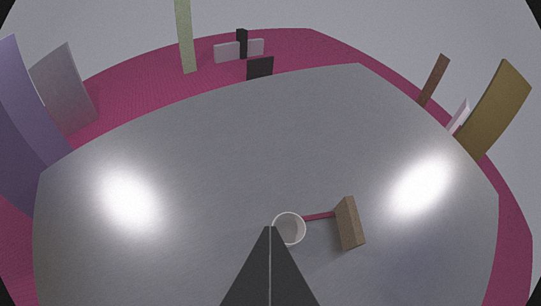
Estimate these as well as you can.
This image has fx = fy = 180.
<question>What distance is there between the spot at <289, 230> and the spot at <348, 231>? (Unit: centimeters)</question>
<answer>10</answer>
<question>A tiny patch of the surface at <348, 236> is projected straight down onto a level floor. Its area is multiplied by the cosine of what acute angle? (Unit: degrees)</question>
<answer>90</answer>
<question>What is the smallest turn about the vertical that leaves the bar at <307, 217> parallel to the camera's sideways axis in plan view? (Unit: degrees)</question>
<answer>8</answer>
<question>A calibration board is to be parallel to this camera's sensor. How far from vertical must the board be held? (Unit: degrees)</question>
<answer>50</answer>
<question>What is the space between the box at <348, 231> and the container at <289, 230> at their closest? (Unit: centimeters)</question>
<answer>8</answer>
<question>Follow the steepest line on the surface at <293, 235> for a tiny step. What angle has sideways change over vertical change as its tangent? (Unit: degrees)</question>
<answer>90</answer>
